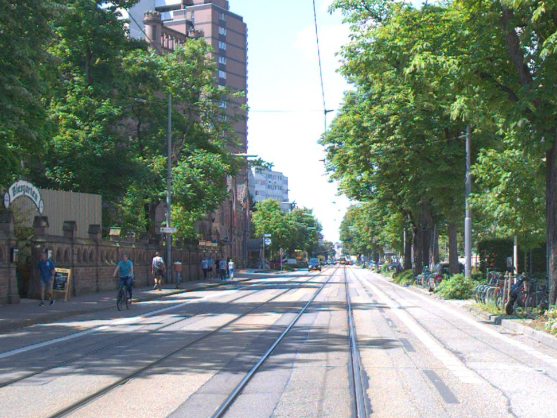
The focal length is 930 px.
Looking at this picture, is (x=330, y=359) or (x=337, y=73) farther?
(x=337, y=73)

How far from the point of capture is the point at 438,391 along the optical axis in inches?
433

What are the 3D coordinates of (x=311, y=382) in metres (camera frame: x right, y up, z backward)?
(0.42, -2.11, -11.76)

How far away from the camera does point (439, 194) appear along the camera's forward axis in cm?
4107

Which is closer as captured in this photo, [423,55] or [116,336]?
[116,336]

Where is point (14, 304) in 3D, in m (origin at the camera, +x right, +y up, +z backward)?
(-8.56, -2.95, -30.89)

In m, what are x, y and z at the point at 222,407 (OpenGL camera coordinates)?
(-0.60, -2.05, -10.06)

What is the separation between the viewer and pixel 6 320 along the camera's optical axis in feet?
82.5

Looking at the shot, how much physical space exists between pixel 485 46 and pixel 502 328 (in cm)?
655

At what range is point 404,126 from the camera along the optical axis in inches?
1624

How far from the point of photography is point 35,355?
53.3ft

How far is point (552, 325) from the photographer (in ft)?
59.3

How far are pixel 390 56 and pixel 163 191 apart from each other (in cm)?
3934

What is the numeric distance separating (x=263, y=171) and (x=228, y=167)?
427 centimetres

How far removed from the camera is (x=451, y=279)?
38734mm

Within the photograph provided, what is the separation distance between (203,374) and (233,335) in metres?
7.03

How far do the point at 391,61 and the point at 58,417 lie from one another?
15848mm

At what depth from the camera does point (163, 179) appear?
6474cm

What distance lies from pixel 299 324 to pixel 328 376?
10368 mm

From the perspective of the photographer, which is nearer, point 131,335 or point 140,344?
point 140,344

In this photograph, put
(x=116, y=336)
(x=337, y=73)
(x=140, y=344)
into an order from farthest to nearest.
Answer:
(x=337, y=73) → (x=116, y=336) → (x=140, y=344)

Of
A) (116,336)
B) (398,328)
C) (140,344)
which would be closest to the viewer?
(140,344)

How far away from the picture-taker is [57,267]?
31950 millimetres
